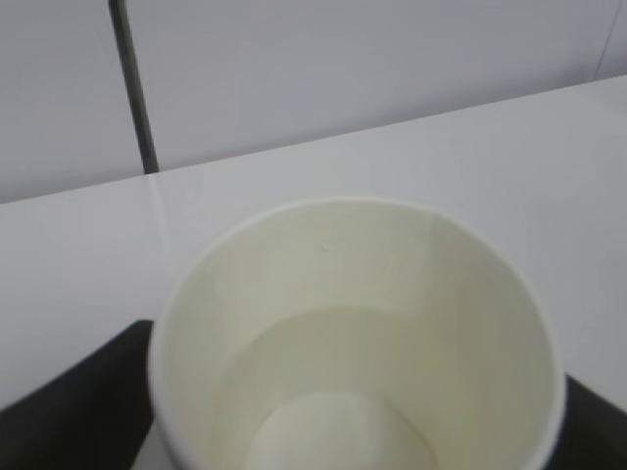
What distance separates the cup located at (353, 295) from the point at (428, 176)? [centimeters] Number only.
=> 17.3
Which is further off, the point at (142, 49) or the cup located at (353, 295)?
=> point at (142, 49)
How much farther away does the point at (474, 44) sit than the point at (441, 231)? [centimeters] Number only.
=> 24.2
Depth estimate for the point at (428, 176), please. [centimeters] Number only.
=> 28.9
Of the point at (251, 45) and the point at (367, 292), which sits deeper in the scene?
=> point at (251, 45)
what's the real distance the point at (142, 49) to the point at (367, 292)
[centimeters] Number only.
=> 18.7
